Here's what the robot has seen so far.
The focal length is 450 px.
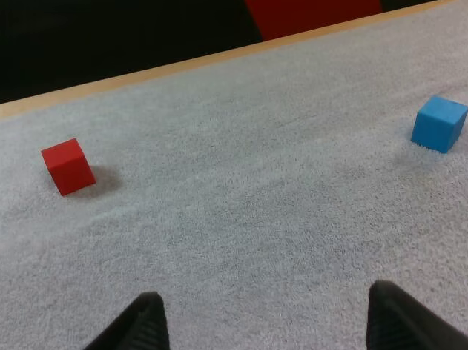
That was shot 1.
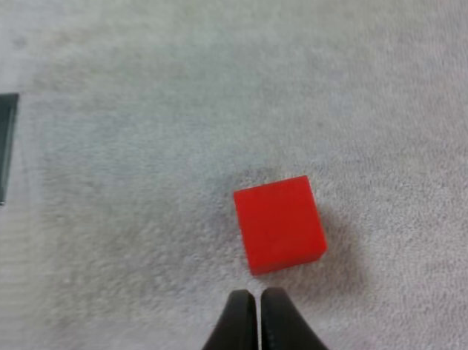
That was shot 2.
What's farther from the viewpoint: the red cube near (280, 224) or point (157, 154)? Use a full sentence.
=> Given the red cube near (280, 224) and point (157, 154), the farther one from the lens is point (157, 154).
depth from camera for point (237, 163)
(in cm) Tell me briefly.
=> In camera coordinates, point (237, 163) has a depth of 24.2 centimetres.
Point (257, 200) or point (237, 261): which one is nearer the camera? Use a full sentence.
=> For point (257, 200) versus point (237, 261), closer to the camera is point (257, 200).
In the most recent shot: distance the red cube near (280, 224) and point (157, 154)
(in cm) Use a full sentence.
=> Between the red cube near (280, 224) and point (157, 154), the distance is 8.7 centimetres.
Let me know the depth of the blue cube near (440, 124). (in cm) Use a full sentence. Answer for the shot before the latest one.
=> The blue cube near (440, 124) has a depth from the camera of 45.2 centimetres.
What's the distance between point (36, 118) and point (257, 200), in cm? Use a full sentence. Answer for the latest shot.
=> Measured in 3D, the distance from point (36, 118) to point (257, 200) is 13.9 centimetres.
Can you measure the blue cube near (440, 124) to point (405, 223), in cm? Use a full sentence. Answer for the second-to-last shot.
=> The blue cube near (440, 124) and point (405, 223) sit about 12.4 centimetres from each other.
